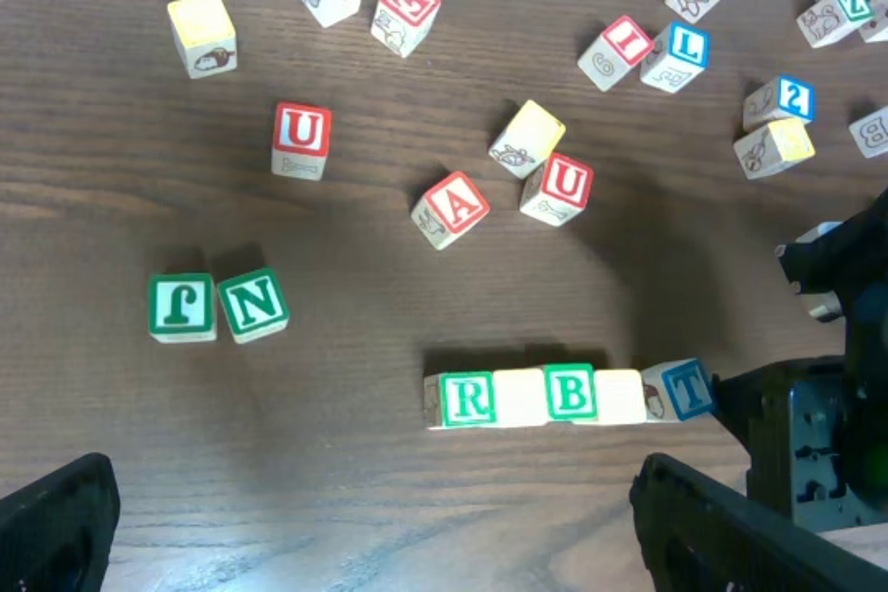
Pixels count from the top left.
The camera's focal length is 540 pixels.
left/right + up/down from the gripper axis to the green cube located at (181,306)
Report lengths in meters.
0.092 meters left and 0.047 meters down
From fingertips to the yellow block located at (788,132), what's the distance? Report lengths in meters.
0.418 meters
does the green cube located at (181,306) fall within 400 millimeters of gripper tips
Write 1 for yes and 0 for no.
1
